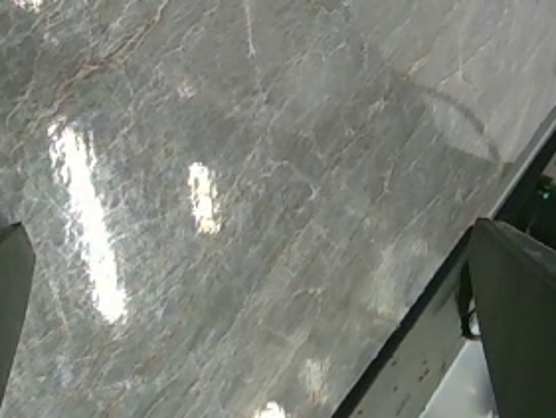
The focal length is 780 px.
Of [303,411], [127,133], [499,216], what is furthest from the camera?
[499,216]

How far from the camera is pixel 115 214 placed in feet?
0.577

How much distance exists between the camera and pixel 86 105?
0.154 meters

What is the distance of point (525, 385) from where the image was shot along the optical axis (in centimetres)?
12.1

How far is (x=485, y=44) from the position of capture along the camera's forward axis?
364 mm

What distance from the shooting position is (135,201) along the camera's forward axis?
0.180 meters

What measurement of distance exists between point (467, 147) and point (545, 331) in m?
0.300

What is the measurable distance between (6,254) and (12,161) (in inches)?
0.72

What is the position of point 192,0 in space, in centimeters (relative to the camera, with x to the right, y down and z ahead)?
(-1.9, -4.6, 16.9)

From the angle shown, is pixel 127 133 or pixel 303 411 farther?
pixel 303 411

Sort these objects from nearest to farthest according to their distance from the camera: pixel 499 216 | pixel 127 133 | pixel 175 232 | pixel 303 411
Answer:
pixel 127 133
pixel 175 232
pixel 303 411
pixel 499 216

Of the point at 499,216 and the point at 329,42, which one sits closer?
the point at 329,42

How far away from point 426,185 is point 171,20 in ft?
0.733

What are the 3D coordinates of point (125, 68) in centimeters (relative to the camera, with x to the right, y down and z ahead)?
(-3.2, -2.9, 15.9)

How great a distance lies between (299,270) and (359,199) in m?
0.041

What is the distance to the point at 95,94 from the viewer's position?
155 millimetres

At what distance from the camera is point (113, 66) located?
15.6cm

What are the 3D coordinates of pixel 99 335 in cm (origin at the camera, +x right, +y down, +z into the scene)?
(-4.3, 3.0, 19.0)

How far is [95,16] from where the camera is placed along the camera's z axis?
146 millimetres

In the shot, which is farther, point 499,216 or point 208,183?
point 499,216

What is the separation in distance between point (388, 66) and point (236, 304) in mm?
101

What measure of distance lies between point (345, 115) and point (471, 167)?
186 mm

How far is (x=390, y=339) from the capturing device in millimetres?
436
